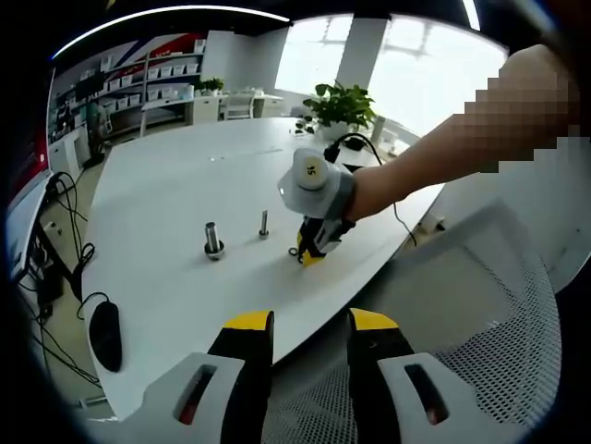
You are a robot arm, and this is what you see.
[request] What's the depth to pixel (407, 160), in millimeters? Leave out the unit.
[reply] 206
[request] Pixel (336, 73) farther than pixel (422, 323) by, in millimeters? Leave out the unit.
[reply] 2444
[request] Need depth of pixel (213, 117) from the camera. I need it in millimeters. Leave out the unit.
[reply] 3139
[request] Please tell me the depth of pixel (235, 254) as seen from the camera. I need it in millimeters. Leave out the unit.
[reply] 329
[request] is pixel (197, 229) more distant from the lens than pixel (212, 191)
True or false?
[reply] False
